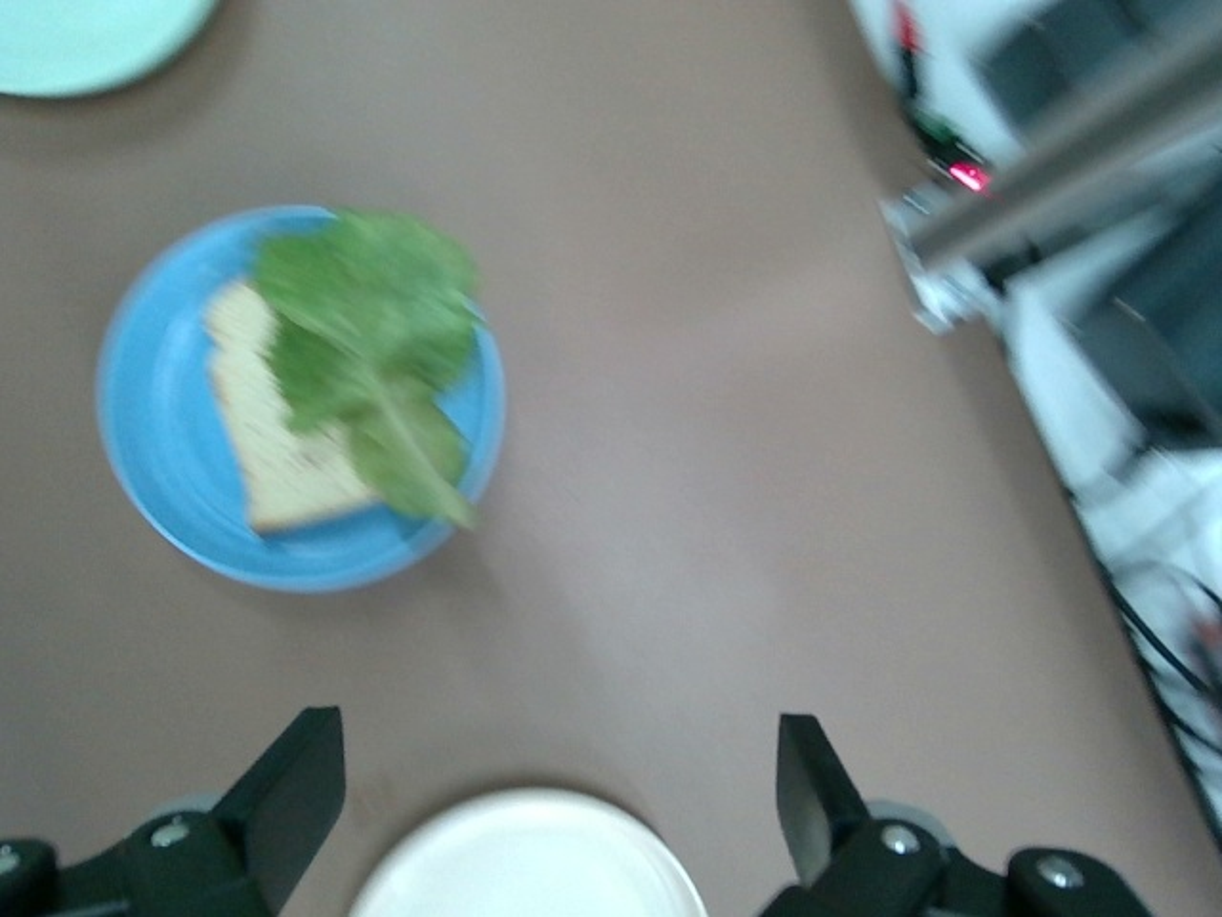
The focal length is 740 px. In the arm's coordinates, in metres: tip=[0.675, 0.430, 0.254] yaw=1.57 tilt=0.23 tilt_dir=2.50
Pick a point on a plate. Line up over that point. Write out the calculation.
Plate: pixel (159, 419)
Spot straight below the gripper: (528, 599)
Gap right in the picture ≈ -0.192 m
Gap up in the picture ≈ 0.099 m
Picture right, in the arm's axes = (cos(yaw), sin(yaw)) = (cos(1.57), sin(1.57)) = (0.001, 1.000)
Picture up, in the arm's axes = (-sin(yaw), cos(yaw)) = (-1.000, 0.001)
Move = gap right × picture right + gap up × picture up = -0.192 × (0.001, 1.000) + 0.099 × (-1.000, 0.001) = (-0.099, -0.192) m
New position = tip + move = (0.675, 0.430) + (-0.099, -0.192) = (0.576, 0.238) m
Distance to move = √((-0.099)² + (-0.192)²) = 0.216 m
Already lined up (within 0.02 m)? 0.216 ≥ 0.02, so no
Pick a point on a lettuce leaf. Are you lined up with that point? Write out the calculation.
Lettuce leaf: pixel (367, 295)
Spot straight below the gripper: (528, 599)
Gap right in the picture ≈ -0.083 m
Gap up in the picture ≈ 0.160 m
Picture right, in the arm's axes = (cos(yaw), sin(yaw)) = (cos(1.57), sin(1.57)) = (0.001, 1.000)
Picture up, in the arm's axes = (-sin(yaw), cos(yaw)) = (-1.000, 0.001)
Move = gap right × picture right + gap up × picture up = -0.083 × (0.001, 1.000) + 0.160 × (-1.000, 0.001) = (-0.160, -0.083) m
New position = tip + move = (0.675, 0.430) + (-0.160, -0.083) = (0.515, 0.347) m
Distance to move = √((-0.160)² + (-0.083)²) = 0.180 m
Lined up (within 0.02 m)? 0.180 ≥ 0.02, so no
